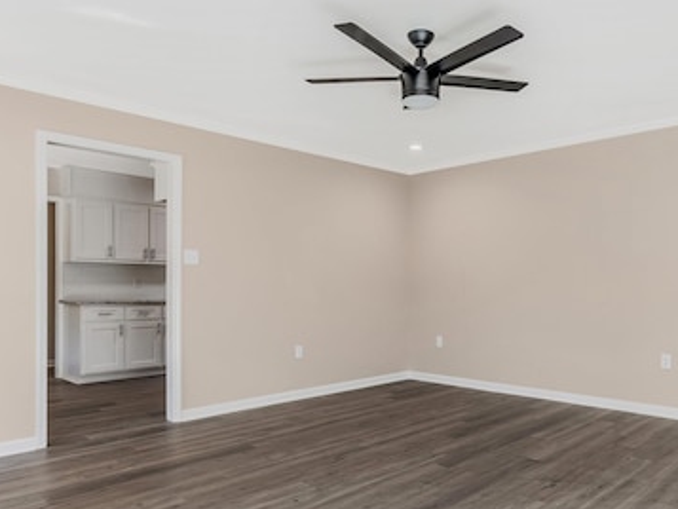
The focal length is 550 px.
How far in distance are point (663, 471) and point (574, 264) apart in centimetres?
228

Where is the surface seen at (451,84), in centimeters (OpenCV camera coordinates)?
(65, -96, 321)

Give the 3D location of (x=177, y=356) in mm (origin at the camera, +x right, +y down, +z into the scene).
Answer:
(-1254, 828, 4585)

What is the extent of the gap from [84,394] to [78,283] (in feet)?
6.04

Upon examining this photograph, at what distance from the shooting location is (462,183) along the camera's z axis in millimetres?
5901

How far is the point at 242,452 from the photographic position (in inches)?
143

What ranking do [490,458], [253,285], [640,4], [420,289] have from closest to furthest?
[640,4] → [490,458] → [253,285] → [420,289]

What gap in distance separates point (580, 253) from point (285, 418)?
2.95 meters

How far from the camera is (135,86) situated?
13.6ft

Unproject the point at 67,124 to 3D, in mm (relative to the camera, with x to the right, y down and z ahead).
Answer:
(-1815, -860, 4232)

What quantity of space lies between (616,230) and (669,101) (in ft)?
3.68

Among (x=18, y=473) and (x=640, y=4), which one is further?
(x=18, y=473)

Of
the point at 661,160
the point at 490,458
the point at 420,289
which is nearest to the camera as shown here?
the point at 490,458

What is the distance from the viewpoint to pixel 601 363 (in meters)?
4.54

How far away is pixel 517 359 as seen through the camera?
205 inches

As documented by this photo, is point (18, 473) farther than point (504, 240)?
No

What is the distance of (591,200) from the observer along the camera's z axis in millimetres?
4722

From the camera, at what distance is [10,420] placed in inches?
152

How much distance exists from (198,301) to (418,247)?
2642 millimetres

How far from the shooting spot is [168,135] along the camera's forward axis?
467 centimetres

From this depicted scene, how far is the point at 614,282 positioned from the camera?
178 inches

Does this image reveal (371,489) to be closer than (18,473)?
Yes

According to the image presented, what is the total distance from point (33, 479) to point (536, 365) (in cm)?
400
